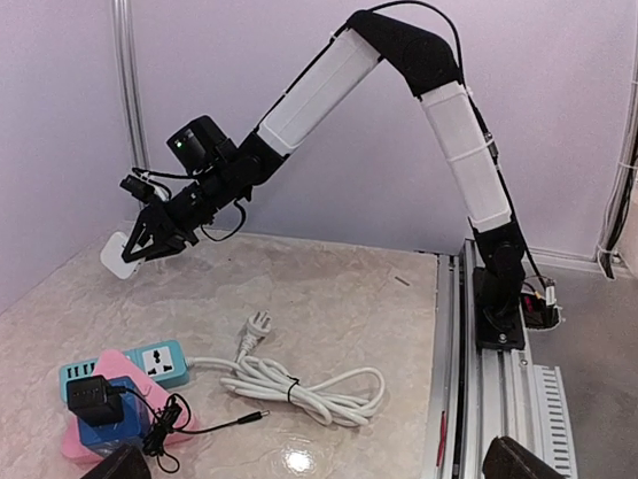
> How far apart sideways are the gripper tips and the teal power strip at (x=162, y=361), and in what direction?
Around 172 mm to the left.
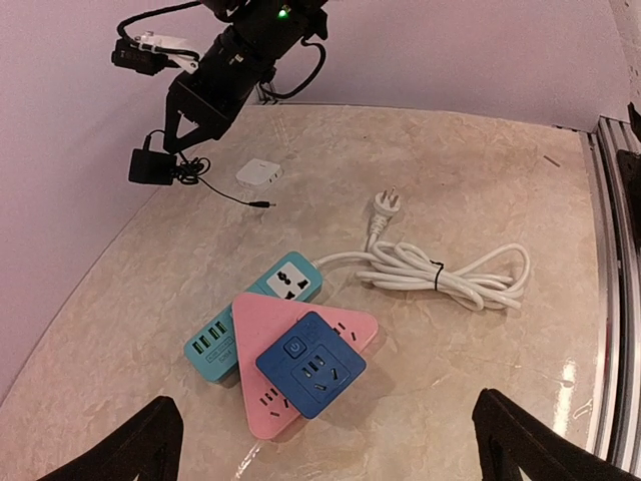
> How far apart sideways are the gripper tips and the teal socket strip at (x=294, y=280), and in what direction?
Around 27 mm to the left.
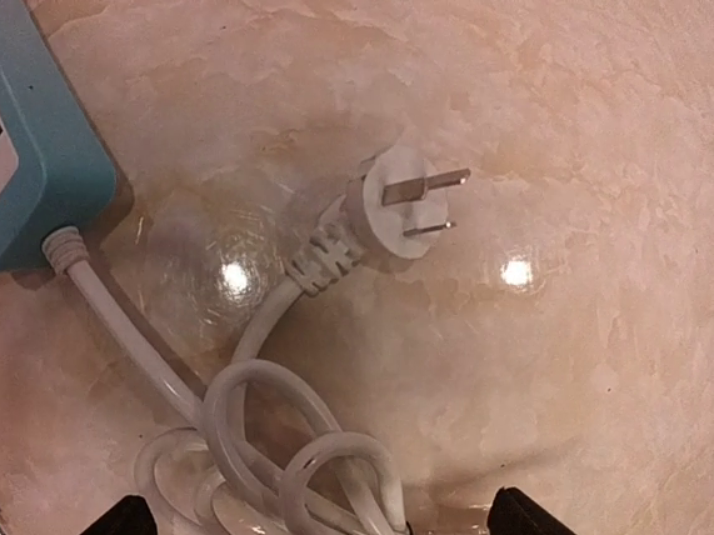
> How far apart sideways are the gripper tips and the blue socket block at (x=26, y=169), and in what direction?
Around 78 mm to the left.
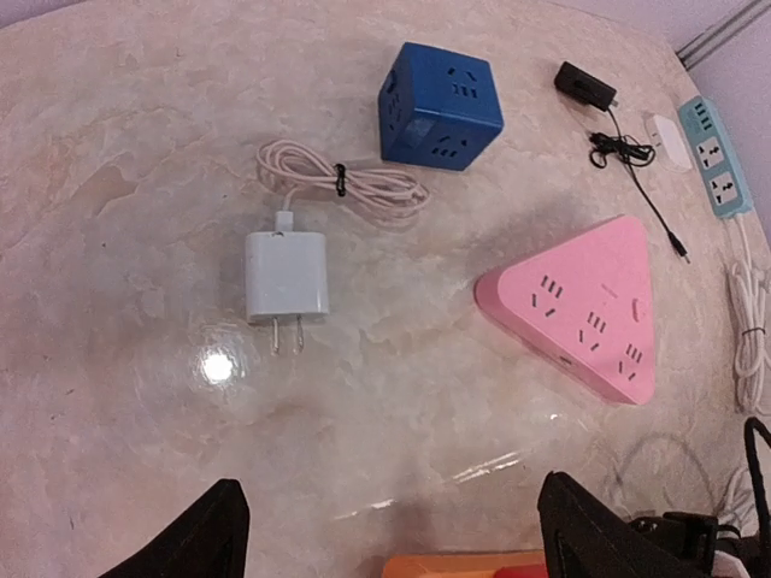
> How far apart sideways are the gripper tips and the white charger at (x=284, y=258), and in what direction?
Around 51 mm to the left.
